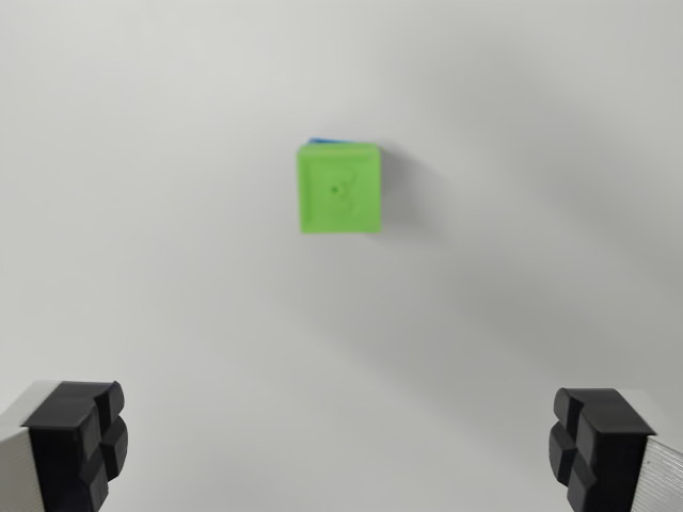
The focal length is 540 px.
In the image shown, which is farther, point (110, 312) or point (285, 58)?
point (110, 312)

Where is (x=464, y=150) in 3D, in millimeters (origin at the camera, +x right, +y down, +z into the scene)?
(95, -89, 449)

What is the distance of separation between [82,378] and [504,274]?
1.301 ft

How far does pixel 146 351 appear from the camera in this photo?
498mm

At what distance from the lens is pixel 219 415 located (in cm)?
51.6

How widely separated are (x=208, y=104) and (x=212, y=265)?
0.447 ft

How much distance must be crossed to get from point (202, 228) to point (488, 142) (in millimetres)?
252

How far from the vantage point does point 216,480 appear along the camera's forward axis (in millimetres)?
535

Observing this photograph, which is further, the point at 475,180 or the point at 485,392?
the point at 485,392

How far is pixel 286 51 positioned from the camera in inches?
16.84

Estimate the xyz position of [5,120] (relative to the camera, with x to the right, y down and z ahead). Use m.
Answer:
(-0.280, -0.112, 0.441)

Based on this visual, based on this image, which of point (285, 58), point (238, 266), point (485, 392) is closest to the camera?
point (285, 58)

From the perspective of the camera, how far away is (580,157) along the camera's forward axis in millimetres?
451

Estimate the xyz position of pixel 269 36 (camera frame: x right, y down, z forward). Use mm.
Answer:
(-63, -173, 425)

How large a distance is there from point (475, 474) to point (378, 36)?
41.5 cm

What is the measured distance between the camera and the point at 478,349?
498 mm

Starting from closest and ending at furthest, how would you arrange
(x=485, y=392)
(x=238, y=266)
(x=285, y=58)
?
(x=285, y=58), (x=238, y=266), (x=485, y=392)

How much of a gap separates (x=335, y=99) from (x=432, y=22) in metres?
0.095

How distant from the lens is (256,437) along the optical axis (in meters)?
0.523

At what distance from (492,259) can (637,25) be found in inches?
8.45

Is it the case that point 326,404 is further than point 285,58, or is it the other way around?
point 326,404

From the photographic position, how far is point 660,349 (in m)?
0.500

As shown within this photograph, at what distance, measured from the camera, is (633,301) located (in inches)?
19.16
